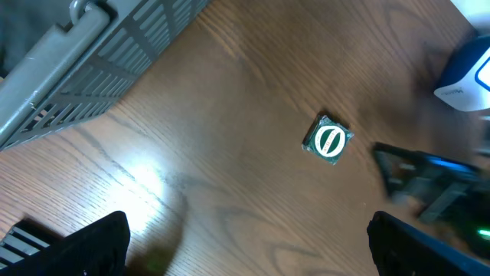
Input: How far does the teal packet at pixel (327, 138) sit from the gripper fingertips?
Output: about 346 mm
